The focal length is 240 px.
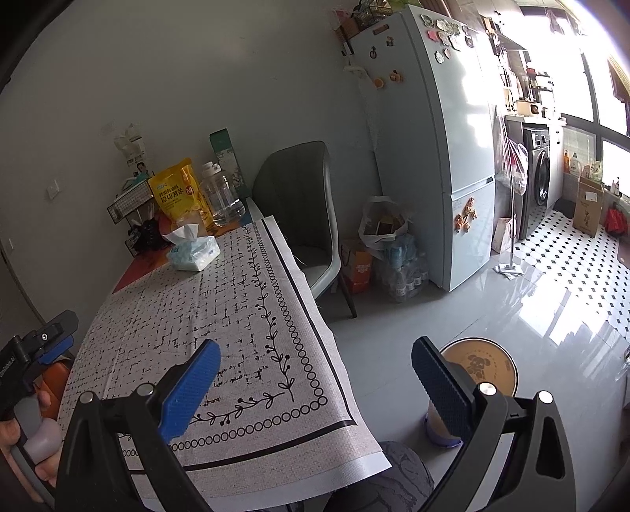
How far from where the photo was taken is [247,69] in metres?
0.842

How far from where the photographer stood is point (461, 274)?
117.5cm

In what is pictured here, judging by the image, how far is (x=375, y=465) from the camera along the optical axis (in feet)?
0.560

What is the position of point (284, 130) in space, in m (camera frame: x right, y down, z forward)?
(-0.152, -0.705, 1.063)

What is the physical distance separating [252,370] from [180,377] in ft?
0.729

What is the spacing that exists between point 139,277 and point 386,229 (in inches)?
45.72

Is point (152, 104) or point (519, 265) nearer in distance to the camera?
point (152, 104)

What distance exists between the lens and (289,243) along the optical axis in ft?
3.863

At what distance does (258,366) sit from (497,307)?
127.8 cm

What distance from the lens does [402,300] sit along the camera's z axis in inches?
49.94

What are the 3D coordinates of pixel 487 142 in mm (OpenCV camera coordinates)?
(866, -646, 857)

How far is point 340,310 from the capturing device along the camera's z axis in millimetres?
1351

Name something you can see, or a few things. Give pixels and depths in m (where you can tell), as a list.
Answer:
- fridge (440, 158): 0.837 m
- washing machine (537, 179)
- round bin (478, 364): 0.560 m

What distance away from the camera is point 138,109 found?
73.6 centimetres

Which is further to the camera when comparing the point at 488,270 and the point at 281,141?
the point at 488,270

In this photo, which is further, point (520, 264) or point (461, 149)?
point (520, 264)

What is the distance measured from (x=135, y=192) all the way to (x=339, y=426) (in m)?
1.159

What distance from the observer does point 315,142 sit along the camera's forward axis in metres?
0.910
